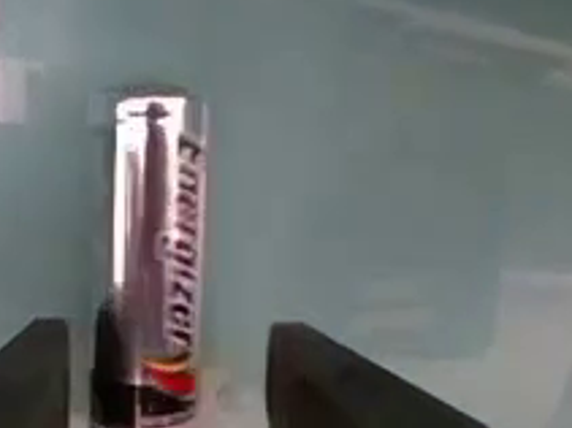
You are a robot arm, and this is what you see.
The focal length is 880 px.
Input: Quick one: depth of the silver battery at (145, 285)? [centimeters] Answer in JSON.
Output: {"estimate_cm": 10.9}
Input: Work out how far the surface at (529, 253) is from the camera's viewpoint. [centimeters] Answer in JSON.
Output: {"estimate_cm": 12.7}
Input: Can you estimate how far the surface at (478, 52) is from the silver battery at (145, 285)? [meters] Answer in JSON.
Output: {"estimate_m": 0.052}
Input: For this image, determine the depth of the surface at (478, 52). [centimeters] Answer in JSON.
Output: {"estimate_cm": 12.0}
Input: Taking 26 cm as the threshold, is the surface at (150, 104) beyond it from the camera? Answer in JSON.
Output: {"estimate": false}
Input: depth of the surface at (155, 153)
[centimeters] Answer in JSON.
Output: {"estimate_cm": 10.7}
